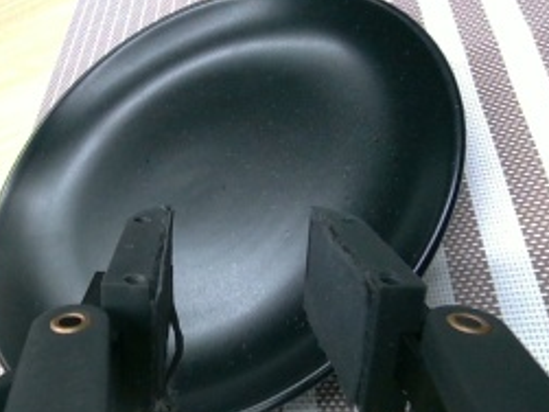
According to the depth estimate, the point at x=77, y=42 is 34.0 cm from the camera.
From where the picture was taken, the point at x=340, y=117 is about 20.1 cm away.
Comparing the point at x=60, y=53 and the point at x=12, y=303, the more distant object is the point at x=60, y=53.
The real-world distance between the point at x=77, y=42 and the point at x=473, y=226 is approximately 30.2 cm.
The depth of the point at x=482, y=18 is 21.4 cm.
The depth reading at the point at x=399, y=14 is 19.1 cm.
